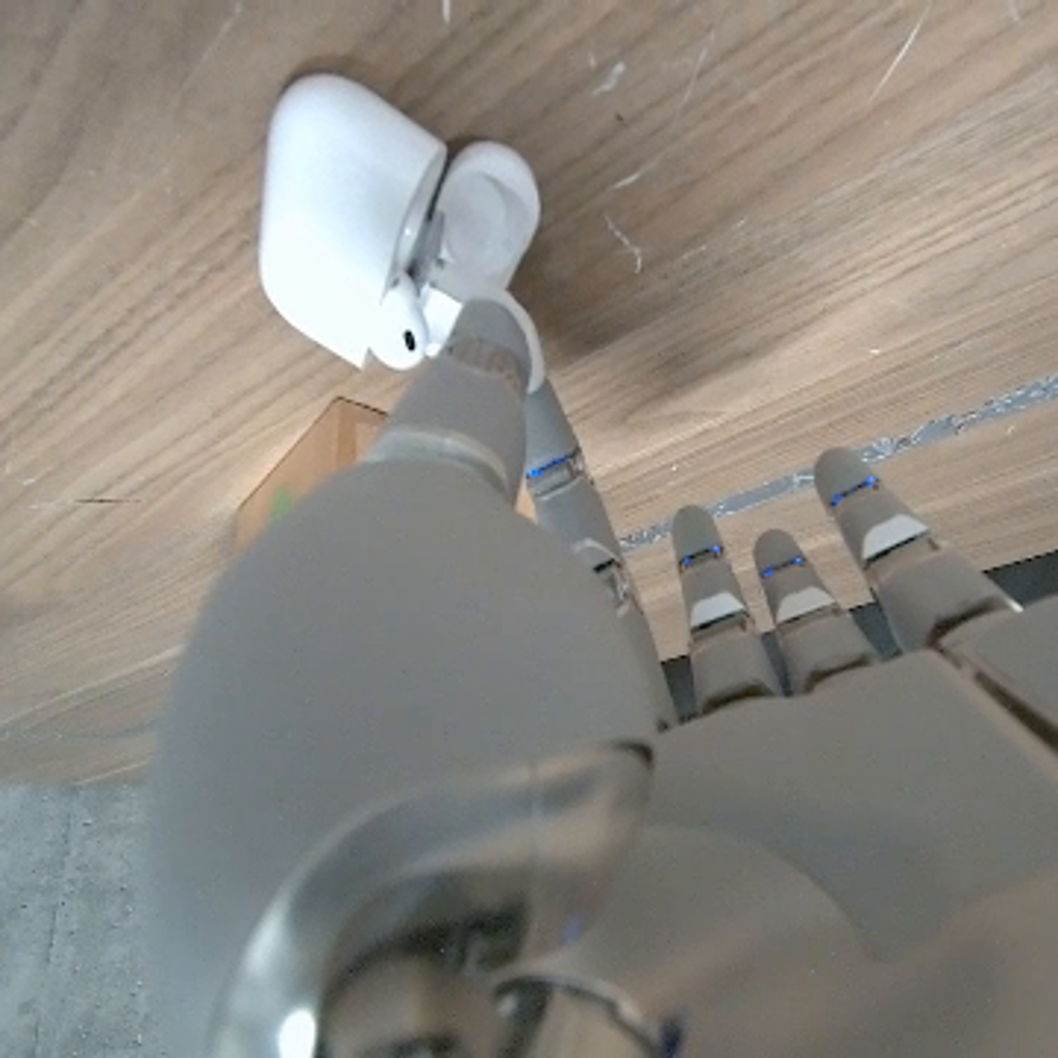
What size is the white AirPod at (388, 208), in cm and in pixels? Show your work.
True span ~ 5.2 cm
Opposite edges: (330, 348), (422, 129)
Apparent span = sqrt((422 - 330)**2 + (348 - 129)**2) = 238 px
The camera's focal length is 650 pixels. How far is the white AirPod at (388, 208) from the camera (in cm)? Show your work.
Distance = focal length * true span / apparent span = 650 * 5.2 / 238 = 14.2 cm
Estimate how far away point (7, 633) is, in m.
0.334
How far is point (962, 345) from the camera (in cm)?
23.8
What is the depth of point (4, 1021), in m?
0.609
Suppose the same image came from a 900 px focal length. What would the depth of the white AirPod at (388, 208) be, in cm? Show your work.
Distance = focal length * true span / apparent span = 900 * 5.2 / 238 = 19.7 cm
